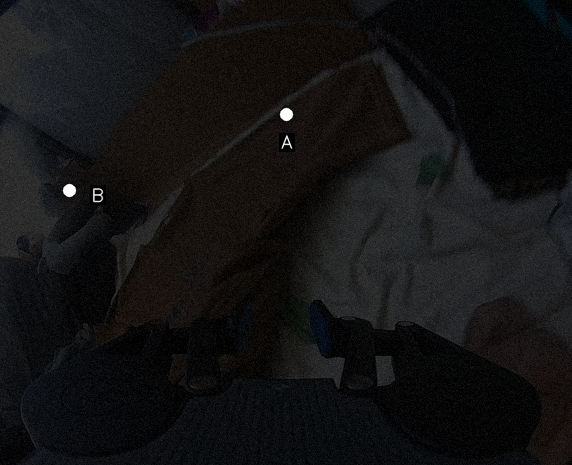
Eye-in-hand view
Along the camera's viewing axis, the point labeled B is 67.9cm out.
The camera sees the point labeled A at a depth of 41.3cm.
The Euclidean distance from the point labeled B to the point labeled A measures 77.2cm.
